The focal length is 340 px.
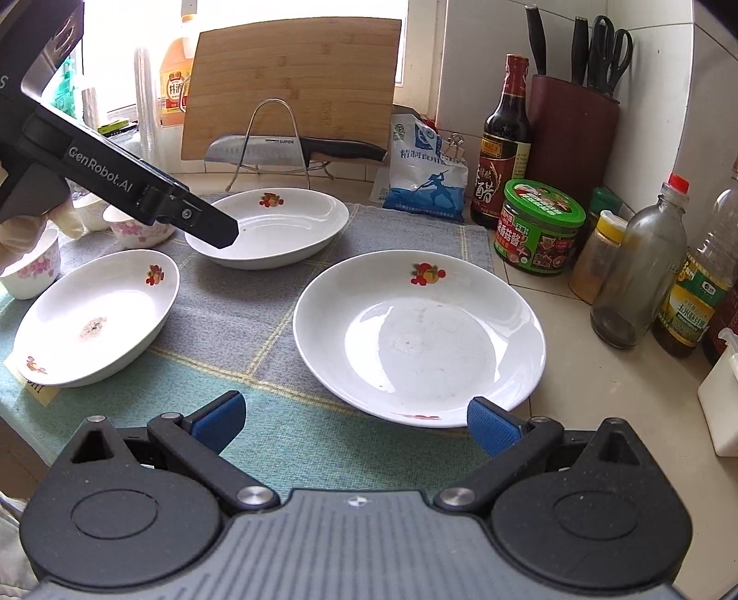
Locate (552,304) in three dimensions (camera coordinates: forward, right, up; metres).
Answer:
(0.315, 0.202, 0.012)

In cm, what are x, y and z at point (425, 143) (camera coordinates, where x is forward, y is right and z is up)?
(44.5, 9.9, 25.0)

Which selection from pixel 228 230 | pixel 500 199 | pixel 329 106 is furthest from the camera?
pixel 329 106

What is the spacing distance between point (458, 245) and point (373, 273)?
14.6cm

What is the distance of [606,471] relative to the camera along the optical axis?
0.173ft

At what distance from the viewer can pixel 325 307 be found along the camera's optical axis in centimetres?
26.4

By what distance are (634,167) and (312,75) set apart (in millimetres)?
466

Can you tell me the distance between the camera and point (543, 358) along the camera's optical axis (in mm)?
199

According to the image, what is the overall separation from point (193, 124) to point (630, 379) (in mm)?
698

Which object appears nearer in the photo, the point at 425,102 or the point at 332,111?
the point at 332,111

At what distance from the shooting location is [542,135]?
0.353 metres

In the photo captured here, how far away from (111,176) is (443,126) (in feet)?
1.647

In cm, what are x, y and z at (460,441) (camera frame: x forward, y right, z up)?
(19.7, 6.4, -7.7)

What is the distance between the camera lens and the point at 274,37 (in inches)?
15.90

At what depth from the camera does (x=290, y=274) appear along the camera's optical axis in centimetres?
32.7

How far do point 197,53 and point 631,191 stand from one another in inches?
27.37

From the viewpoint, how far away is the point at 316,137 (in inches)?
17.85

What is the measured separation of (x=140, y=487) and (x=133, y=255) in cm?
33.0

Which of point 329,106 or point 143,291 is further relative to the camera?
point 329,106

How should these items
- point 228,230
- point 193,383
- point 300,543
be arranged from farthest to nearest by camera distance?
point 193,383 > point 228,230 > point 300,543

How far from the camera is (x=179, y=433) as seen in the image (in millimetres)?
76

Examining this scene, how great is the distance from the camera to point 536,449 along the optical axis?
0.231 ft

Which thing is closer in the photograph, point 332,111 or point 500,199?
point 500,199
